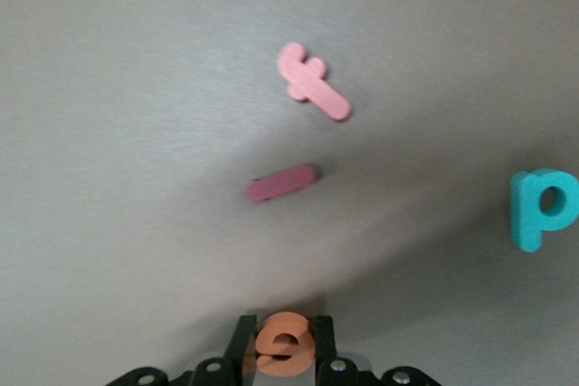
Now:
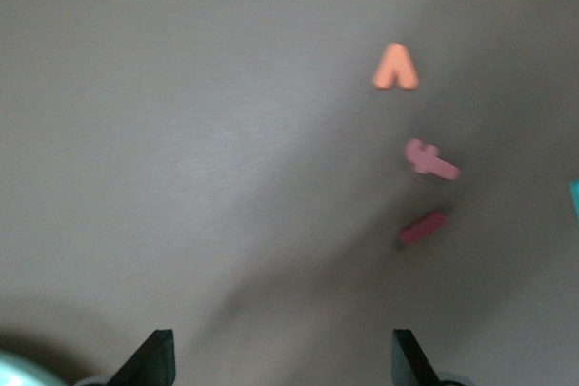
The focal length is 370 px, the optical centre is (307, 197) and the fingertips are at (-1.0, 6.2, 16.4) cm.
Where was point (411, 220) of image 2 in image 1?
[271, 170]
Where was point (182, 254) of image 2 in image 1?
out of view
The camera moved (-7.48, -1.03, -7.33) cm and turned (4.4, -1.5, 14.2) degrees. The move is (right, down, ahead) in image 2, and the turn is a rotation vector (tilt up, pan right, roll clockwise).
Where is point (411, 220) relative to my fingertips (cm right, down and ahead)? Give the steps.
Same point in image 1: (271, 170)
Lens distortion: small
With the camera's turn undone = (271, 170) rotated by (-4.4, 1.5, -14.2) degrees = (279, 207)
Disparity in x = 279 - 411 = -132 px
Pixels from centre = 279 - 307 = -28 px
Depth = (focal length · move right - pixels from centre · move ahead) / disparity = (370 · (-7.48) - (-28) · (-7.33)) / (-132) = (-2767.6 - 205.24) / (-132) = -2972.84 / (-132) = 22.5 cm
Right of the camera = (x - centre x) · depth / focal length = (411 - 307) · 22.5 / 370 = 6.3 cm
Down from the camera = (y - centre y) · depth / focal length = (220 - 197) · 22.5 / 370 = 1.4 cm
From the fingertips = (right, down, depth) - fingertips = (6.3, 1.4, 22.5) - (-1.0, 6.2, 16.4) = (7.3, -4.8, 6.1) cm
Would the fingertips close on that exact spot? no
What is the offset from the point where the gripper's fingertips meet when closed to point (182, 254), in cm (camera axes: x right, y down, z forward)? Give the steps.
Same point in image 1: out of view, so can't triangulate
Depth by eye ≈ 22.7 cm
Right of the camera = (x - centre x) · depth / focal length = (182 - 307) · 22.7 / 370 = -7.7 cm
Down from the camera = (y - centre y) · depth / focal length = (254 - 197) · 22.7 / 370 = 3.5 cm
From the fingertips = (right, down, depth) - fingertips = (-7.7, 3.5, 22.7) - (-1.0, 6.2, 16.4) = (-6.7, -2.7, 6.3) cm
Would the fingertips close on that exact spot? no
